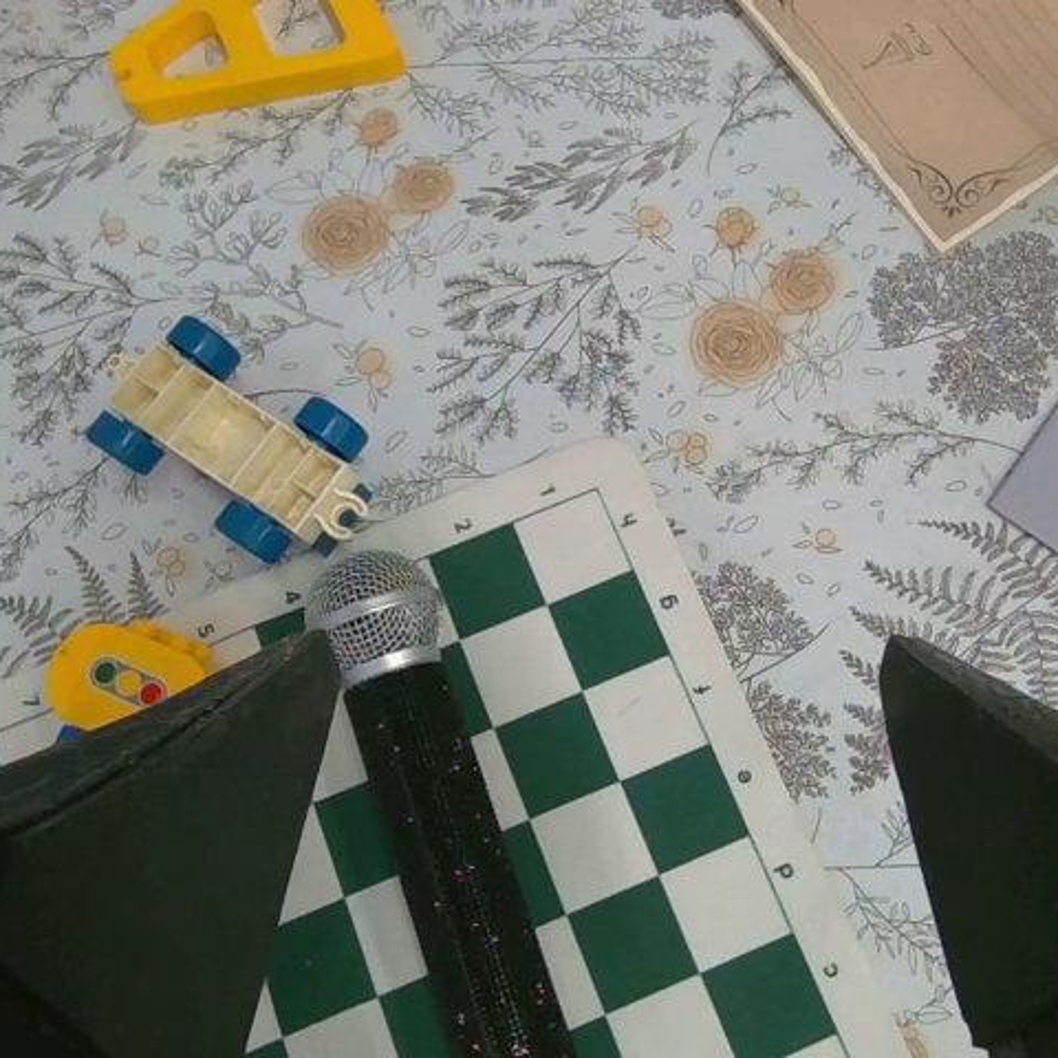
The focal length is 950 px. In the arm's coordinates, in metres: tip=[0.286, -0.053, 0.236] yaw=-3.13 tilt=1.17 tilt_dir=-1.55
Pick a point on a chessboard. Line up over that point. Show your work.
Chessboard: pixel (710, 880)
Spot straight below the gripper: (626, 759)
Offset right in the image ≈ 0.030 m
Offset up in the image ≈ -0.044 m
Image right, in the arm's axes = (cos(yaw), sin(yaw)) = (cos(-3.13), sin(-3.13)) = (-1.000, -0.012)
Image up, in the arm's axes = (-sin(yaw), cos(yaw)) = (0.012, -1.000)
Move = offset right × image right + offset up × image up = 0.030 × (-1.000, -0.012) + (-0.044) × (0.012, -1.000) = (-0.031, 0.044) m
Target = tip + move = (0.286, -0.053) + (-0.031, 0.044) = (0.255, -0.009) m
Distance to move = √((-0.031)² + 0.044²) = 0.054 m
Lined up before moving (within 0.02 m)? 0.054 ≥ 0.02, so no
